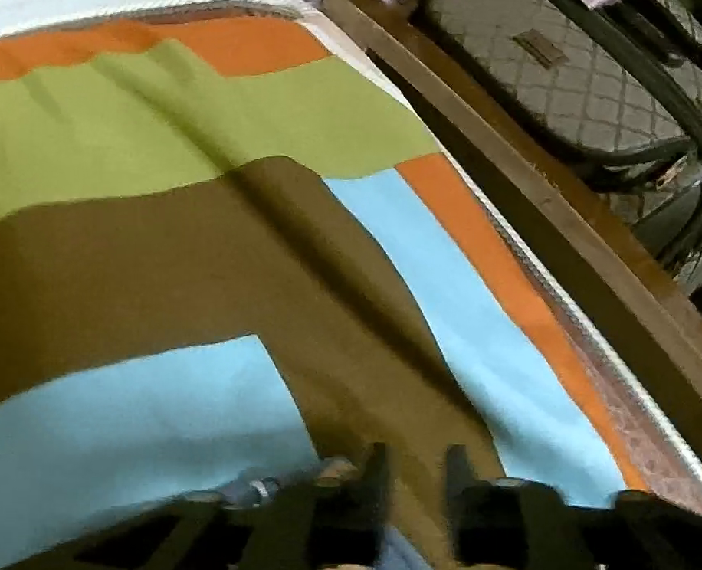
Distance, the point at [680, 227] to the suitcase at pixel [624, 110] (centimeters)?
9.3 cm

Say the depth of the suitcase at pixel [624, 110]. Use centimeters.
34.5 cm

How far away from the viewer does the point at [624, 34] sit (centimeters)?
39.1 cm

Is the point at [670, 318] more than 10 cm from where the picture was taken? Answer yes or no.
yes

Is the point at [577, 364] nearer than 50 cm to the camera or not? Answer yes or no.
yes

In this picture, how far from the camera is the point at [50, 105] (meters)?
0.213 m

